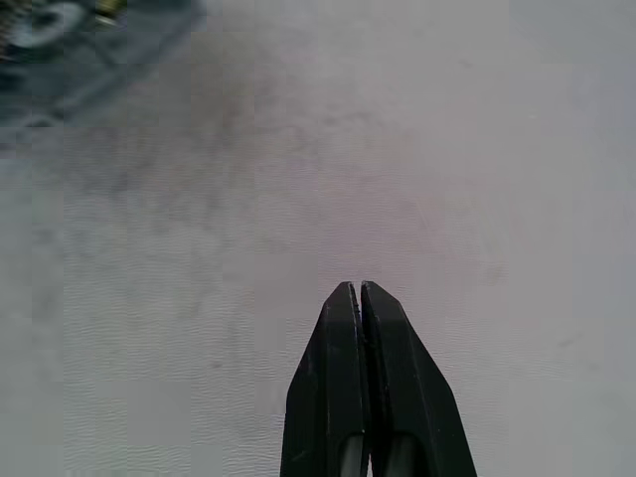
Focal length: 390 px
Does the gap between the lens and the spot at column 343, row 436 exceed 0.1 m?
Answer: No.
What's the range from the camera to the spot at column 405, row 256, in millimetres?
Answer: Maybe 148 mm.
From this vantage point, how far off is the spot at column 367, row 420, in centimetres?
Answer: I'd estimate 6 cm.
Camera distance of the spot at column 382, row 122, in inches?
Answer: Roughly 6 in from the viewpoint.
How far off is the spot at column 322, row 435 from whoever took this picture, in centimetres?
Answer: I'd estimate 6 cm.
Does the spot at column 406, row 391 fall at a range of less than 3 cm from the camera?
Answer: No.
